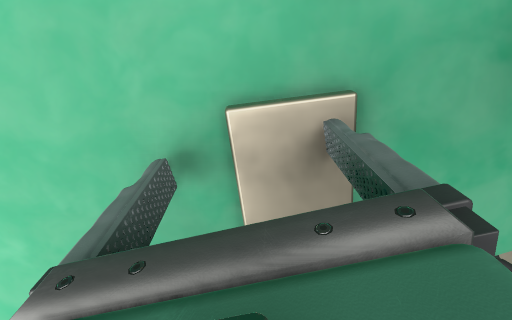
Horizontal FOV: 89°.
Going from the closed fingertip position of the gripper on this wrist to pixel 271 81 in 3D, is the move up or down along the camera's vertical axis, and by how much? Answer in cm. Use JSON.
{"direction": "up", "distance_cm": 5.0}

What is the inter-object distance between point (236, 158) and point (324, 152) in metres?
0.064

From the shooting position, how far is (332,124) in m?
0.167

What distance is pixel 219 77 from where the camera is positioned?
0.176 metres

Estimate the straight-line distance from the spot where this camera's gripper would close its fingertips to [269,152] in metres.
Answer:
0.016

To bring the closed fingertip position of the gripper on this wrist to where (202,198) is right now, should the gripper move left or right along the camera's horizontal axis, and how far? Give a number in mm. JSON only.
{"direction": "left", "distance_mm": 37}

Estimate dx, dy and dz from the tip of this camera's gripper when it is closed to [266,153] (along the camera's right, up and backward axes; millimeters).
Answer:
(14, 1, -2)

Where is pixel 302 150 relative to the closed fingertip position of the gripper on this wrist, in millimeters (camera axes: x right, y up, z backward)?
(39, 3, -3)

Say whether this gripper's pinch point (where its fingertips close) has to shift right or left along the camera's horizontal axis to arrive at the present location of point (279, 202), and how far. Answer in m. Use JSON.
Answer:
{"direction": "right", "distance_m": 0.025}

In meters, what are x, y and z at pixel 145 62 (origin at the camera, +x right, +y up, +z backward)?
(-0.072, 0.063, -0.170)

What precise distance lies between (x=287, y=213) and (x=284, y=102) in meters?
0.089

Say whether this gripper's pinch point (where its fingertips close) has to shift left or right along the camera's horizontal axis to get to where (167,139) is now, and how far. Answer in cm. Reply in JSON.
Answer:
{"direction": "left", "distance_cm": 5.8}

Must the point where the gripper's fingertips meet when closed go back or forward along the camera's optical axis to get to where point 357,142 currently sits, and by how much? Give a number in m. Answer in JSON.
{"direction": "back", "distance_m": 0.052}

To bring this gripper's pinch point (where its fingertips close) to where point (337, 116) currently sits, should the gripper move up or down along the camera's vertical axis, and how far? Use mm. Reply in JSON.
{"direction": "up", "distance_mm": 26}

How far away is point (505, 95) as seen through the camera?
191mm

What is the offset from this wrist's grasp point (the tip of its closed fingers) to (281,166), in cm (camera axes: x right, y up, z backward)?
(2.5, -0.8, -0.7)

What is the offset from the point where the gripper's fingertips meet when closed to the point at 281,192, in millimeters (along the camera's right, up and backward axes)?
(26, -28, -16)

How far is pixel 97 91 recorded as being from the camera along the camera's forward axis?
0.578ft

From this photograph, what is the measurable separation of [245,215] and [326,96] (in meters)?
0.108

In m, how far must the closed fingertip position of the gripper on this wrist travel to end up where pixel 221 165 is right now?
0.028
